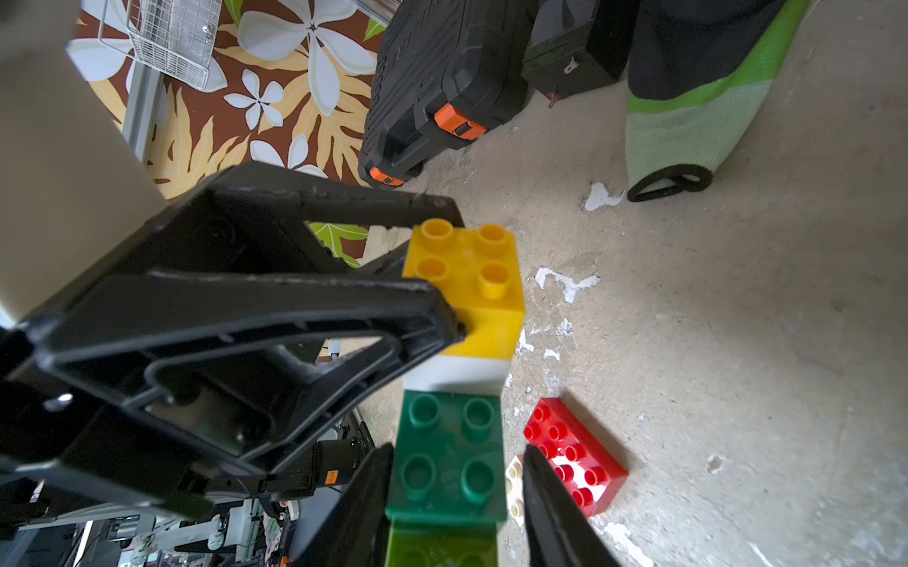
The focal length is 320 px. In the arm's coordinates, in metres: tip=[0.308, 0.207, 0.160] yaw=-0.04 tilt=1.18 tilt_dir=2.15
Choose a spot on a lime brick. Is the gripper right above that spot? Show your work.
Lime brick: pixel (442, 545)
Going straight down, the gripper lands at: (453, 464)
Offset right in the image: about 0.006 m, after correcting for the viewing angle (in raw pixels, the point is left of the landing spot)
Offset up in the image: about -0.016 m
Image right, in the arm's axes = (cos(yaw), sin(yaw)) = (cos(-0.04), sin(-0.04)) = (0.999, -0.040)
Image up, in the arm's axes = (-sin(yaw), cos(yaw)) = (0.040, 0.999)
Move = offset right * image right + offset up * image up = 0.006 * (0.999, -0.040) + (-0.016) * (0.040, 0.999) = (0.005, -0.016) m
Target = tip + move = (0.308, 0.207) + (0.005, -0.016) = (0.313, 0.191) m
Length of the move = sqrt(0.005^2 + (-0.016)^2) = 0.017 m
Lined up (within 0.02 m)? 0.017 < 0.02, so yes
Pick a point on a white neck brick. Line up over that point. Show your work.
White neck brick: pixel (457, 376)
Going straight down, the gripper lands at: (453, 464)
Offset right in the image: about 0.009 m
Offset up in the image: about 0.022 m
Image right, in the arm's axes = (cos(yaw), sin(yaw)) = (cos(-0.04), sin(-0.04)) = (0.999, -0.040)
Image up, in the arm's axes = (-sin(yaw), cos(yaw)) = (0.040, 0.999)
Move = offset right * image right + offset up * image up = 0.009 * (0.999, -0.040) + 0.022 * (0.040, 0.999) = (0.010, 0.022) m
Target = tip + move = (0.308, 0.207) + (0.010, 0.022) = (0.318, 0.229) m
Length of the move = sqrt(0.010^2 + 0.022^2) = 0.024 m
Lined up to begin with (within 0.02 m)? 0.024 >= 0.02, so no
